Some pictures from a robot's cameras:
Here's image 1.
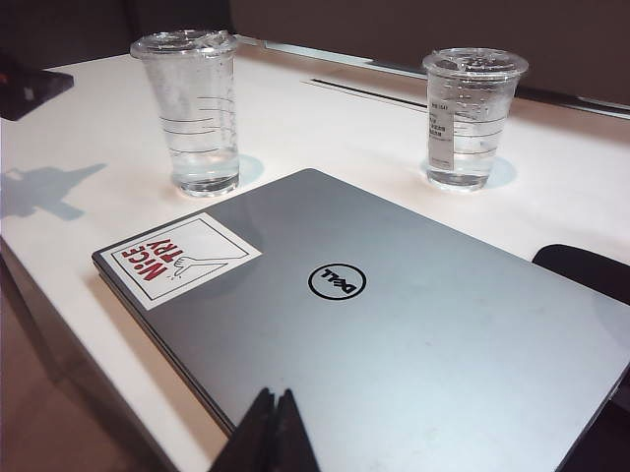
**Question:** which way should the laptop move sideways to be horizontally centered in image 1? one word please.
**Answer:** left

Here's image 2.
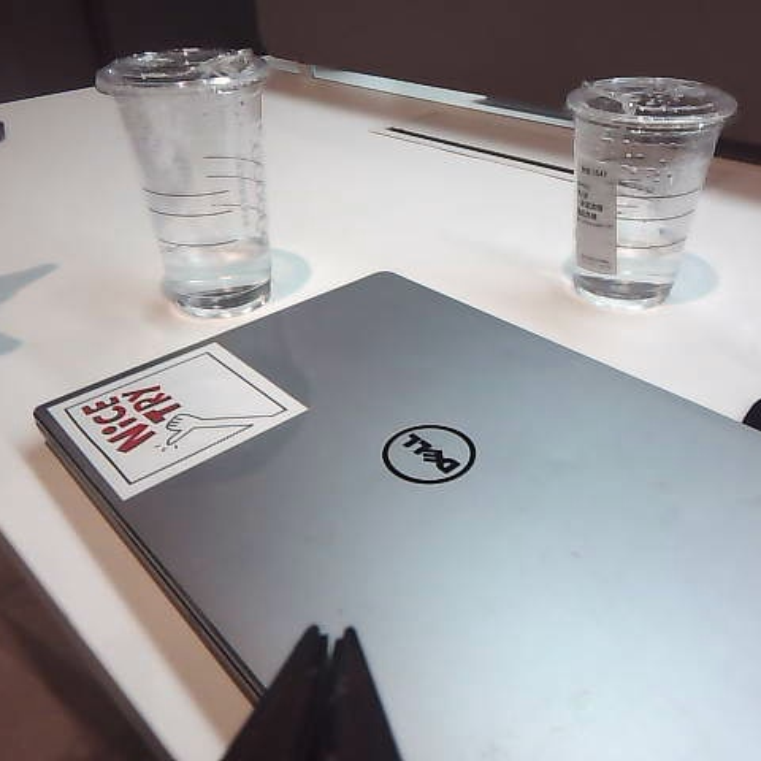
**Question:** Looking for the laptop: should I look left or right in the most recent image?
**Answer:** right

